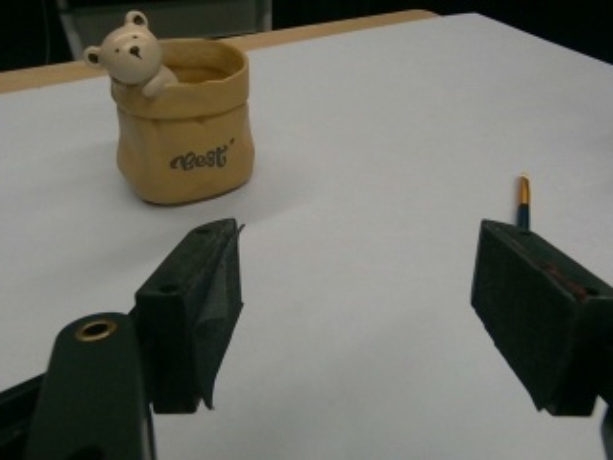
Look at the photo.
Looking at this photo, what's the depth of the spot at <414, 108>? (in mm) Approximately 378 millimeters
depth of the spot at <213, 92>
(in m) Approximately 0.223 meters
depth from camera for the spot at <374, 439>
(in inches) Approximately 6.4 inches
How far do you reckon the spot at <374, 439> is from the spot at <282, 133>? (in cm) Approximately 23.7 centimeters
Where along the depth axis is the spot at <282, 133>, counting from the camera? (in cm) Approximately 33.1 centimeters
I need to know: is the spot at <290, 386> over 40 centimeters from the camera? No
